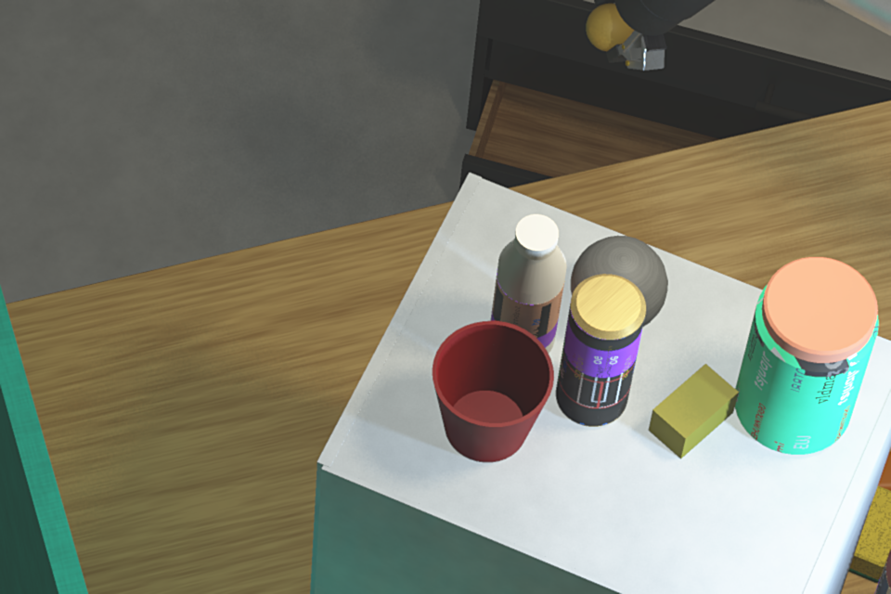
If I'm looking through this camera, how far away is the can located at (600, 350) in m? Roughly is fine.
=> 2.5
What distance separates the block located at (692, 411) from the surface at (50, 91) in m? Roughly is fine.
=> 1.9
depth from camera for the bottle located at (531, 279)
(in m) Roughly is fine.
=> 2.5
